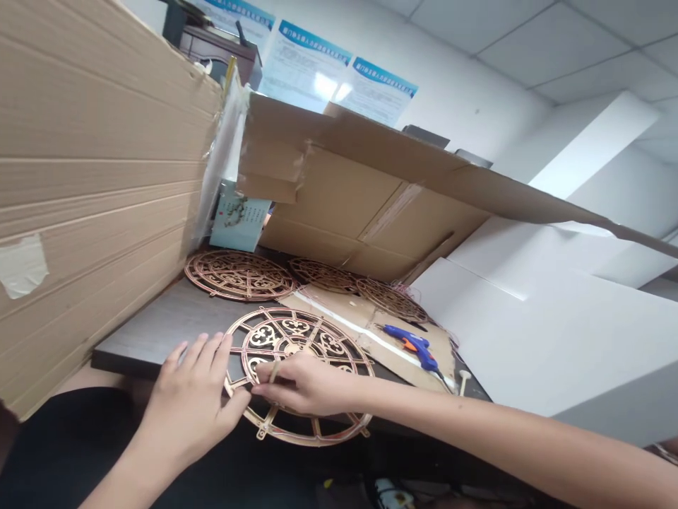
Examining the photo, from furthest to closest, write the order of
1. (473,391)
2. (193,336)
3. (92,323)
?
(473,391)
(193,336)
(92,323)

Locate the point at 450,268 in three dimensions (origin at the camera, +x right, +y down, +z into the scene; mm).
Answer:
(360, 65, 848)

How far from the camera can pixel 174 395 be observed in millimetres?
216

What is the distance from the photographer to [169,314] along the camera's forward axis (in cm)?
31.6

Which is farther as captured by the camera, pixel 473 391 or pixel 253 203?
pixel 253 203

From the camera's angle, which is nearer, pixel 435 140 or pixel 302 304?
pixel 302 304

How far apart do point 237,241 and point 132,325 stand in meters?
0.434

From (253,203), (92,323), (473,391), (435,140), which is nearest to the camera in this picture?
(92,323)

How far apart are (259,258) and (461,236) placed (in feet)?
2.275

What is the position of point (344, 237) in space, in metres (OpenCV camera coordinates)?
(0.013, -0.078, 0.820)

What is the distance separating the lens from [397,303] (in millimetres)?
776

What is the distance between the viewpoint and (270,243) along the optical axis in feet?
2.561

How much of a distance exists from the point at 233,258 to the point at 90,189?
0.438 metres

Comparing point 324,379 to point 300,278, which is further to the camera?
point 300,278

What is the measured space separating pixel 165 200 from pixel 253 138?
0.401 m

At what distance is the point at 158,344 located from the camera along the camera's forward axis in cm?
26.1

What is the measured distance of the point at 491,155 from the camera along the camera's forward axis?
2.213 m

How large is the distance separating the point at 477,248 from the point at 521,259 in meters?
0.145

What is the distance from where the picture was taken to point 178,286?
0.391 metres

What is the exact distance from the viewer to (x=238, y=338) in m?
0.333

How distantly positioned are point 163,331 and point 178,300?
85 millimetres

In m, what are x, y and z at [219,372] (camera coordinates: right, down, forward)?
(-0.149, 0.197, 0.258)

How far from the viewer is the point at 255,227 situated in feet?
2.119
